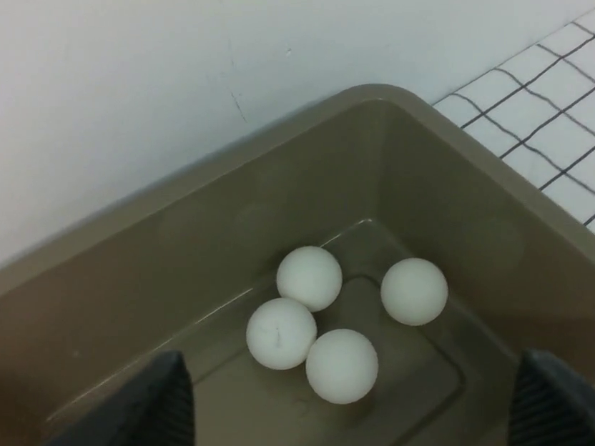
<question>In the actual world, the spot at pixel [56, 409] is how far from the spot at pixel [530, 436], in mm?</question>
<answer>Around 331 millimetres</answer>
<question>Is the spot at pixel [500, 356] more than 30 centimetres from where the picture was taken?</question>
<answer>Yes</answer>
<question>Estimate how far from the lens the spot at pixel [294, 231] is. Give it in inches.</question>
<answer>Around 16.4 inches</answer>
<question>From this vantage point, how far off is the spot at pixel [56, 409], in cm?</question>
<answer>Around 37.6 centimetres</answer>
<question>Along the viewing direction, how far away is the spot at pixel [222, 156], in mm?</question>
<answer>Around 364 millimetres</answer>
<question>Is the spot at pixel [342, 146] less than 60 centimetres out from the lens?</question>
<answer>Yes</answer>
